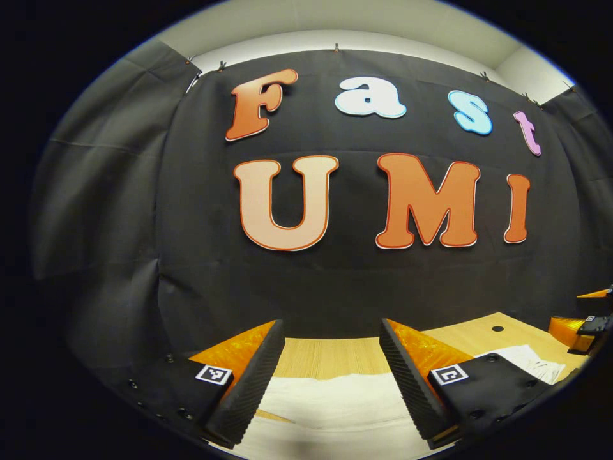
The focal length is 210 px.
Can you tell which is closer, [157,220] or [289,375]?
[289,375]

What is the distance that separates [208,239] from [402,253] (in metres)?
0.671

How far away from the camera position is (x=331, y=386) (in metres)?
0.392

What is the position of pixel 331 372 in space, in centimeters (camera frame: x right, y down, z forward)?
(5.7, 48.6, 47.3)

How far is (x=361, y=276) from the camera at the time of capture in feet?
2.053

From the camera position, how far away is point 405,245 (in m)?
0.590

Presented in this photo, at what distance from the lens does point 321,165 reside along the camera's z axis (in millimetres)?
617

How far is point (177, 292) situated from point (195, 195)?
0.405 meters

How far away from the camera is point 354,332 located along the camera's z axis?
639mm

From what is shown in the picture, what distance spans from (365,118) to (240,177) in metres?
0.488

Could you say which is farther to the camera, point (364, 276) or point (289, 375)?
point (364, 276)

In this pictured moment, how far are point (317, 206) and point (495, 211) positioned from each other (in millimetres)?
695

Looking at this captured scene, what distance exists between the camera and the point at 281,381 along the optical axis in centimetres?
42.4

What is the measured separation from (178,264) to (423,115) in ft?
3.551

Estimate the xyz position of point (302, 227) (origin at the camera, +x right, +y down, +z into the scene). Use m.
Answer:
(-0.013, -0.010, 0.636)

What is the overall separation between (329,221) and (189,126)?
740mm

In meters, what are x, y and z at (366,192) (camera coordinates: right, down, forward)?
(0.183, -0.133, 0.603)

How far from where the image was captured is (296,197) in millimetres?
637

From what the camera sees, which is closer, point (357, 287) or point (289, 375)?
point (289, 375)

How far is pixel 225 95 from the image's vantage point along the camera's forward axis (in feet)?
2.211

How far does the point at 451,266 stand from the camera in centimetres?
57.6
